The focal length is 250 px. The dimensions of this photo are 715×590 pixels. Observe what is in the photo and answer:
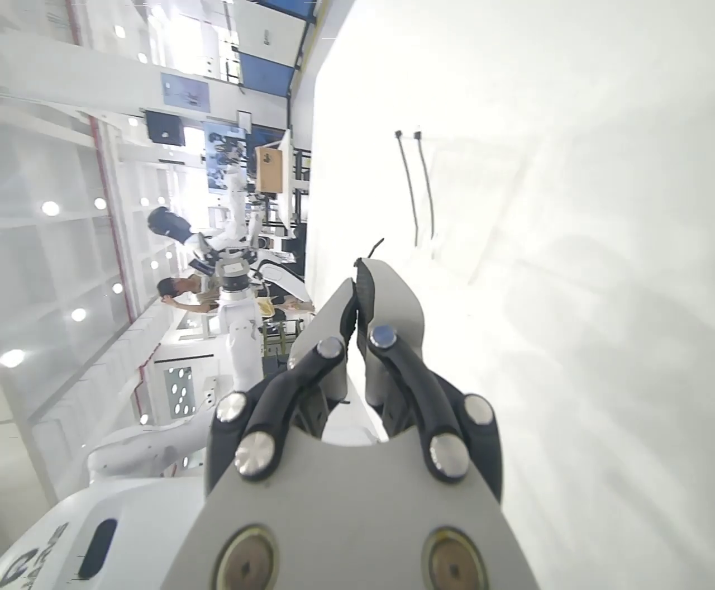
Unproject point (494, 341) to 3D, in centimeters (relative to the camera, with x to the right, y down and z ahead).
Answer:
(7.5, 4.2, 16.0)

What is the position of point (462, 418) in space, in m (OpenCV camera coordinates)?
(0.023, 0.039, 0.067)

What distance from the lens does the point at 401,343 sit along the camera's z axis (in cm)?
8.4

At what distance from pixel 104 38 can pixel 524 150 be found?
5808 millimetres

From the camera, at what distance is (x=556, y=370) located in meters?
0.124

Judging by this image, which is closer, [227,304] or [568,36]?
[568,36]

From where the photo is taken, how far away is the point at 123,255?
403.6cm

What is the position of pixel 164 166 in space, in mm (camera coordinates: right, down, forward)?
(-3683, -1907, 4317)

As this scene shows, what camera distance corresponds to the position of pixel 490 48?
0.156 metres

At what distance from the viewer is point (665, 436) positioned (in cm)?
8.8

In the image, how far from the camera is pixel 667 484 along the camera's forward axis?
87 mm

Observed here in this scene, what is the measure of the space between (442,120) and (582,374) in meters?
0.198

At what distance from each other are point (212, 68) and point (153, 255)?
329.5 cm

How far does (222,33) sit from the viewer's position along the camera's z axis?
3680 millimetres

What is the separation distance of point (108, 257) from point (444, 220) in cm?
560.9

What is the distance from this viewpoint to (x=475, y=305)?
0.175m

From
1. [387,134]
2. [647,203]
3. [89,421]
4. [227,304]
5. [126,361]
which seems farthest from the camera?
[126,361]

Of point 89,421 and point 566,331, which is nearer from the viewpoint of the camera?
point 566,331

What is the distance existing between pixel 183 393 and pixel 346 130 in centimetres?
554.5

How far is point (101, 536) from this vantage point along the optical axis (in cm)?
35.2

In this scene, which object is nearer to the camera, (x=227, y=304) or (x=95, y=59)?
(x=227, y=304)

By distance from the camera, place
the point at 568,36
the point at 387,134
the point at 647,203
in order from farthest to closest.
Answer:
the point at 387,134
the point at 568,36
the point at 647,203

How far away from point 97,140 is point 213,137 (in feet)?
5.228
